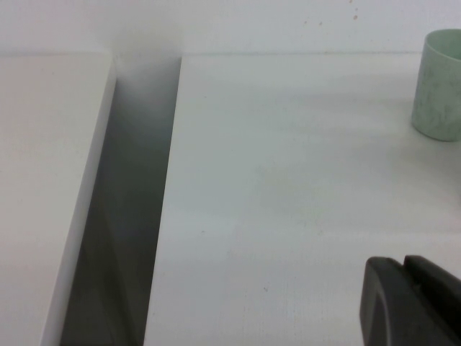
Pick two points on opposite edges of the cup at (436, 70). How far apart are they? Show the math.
Actual span ≈ 10.3 cm
Endpoints: (436, 31), (436, 139)
Apparent span = 139 - 31 = 108 px
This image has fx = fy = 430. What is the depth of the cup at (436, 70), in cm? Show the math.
Distance from the camera = focal length * actual span / apparent span = 430 * 10.3 / 108 = 41.0 cm
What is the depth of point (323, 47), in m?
0.58
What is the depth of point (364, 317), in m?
0.11
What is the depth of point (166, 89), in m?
0.61
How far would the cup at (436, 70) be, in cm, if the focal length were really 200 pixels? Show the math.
Distance from the camera = focal length * actual span / apparent span = 200 * 10.3 / 108 = 19.1 cm
